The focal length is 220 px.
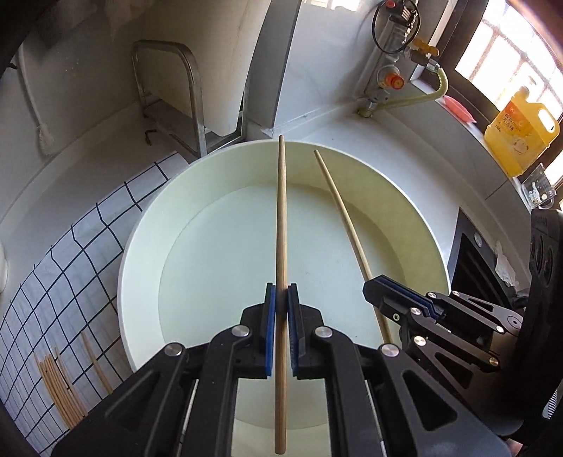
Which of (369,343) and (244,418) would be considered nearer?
(244,418)

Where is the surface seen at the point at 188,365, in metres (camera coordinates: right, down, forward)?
(-0.033, 0.046, 0.062)

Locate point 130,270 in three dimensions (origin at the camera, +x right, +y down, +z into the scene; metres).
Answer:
(-0.109, 0.025, 0.127)

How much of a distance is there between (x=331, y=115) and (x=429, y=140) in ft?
0.799

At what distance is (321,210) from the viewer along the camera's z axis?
24.2cm

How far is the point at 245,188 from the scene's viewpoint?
236 mm

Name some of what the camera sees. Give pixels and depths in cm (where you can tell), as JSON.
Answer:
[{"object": "big cream basin", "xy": [415, 225], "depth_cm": 20.3}, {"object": "checked cloth", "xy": [70, 267]}]

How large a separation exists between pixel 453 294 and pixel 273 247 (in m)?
0.170

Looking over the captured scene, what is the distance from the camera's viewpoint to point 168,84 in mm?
202

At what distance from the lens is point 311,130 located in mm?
338

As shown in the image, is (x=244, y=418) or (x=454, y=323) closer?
(x=454, y=323)

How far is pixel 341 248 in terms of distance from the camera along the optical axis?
0.739 ft

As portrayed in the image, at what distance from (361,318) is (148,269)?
202 millimetres

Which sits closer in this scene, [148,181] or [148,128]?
[148,181]

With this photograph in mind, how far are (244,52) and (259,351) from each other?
214mm

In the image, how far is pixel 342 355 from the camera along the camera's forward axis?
6.2 centimetres

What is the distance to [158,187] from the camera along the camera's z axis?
217mm

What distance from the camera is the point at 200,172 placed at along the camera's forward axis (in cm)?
18.1
